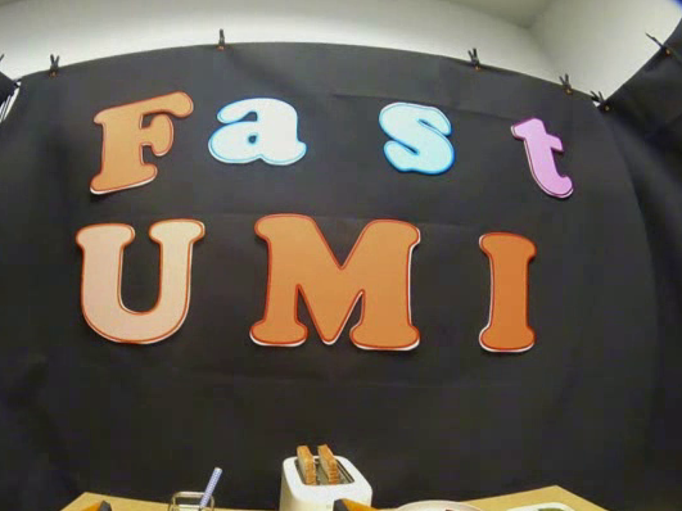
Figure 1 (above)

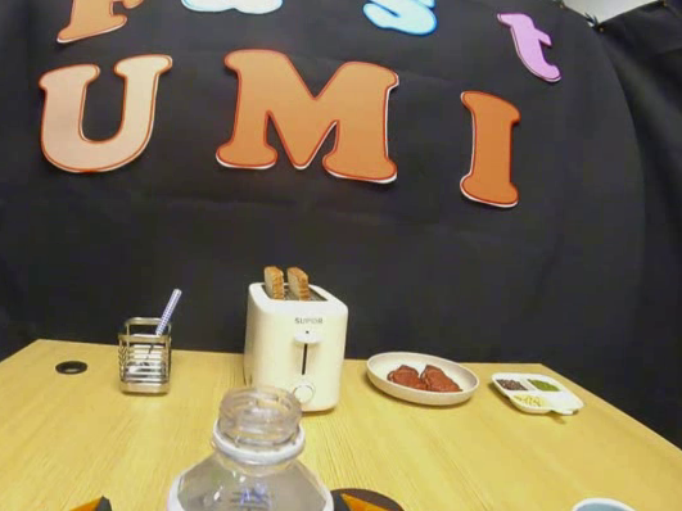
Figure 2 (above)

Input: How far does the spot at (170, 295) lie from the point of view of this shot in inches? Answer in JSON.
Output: {"answer_in": 29.8}
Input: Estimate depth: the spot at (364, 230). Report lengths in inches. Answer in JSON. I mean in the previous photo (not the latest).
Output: {"answer_in": 36.9}
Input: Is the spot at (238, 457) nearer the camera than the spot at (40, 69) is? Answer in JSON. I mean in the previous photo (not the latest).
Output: {"answer": true}
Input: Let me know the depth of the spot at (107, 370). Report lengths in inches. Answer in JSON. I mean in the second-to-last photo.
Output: {"answer_in": 29.8}
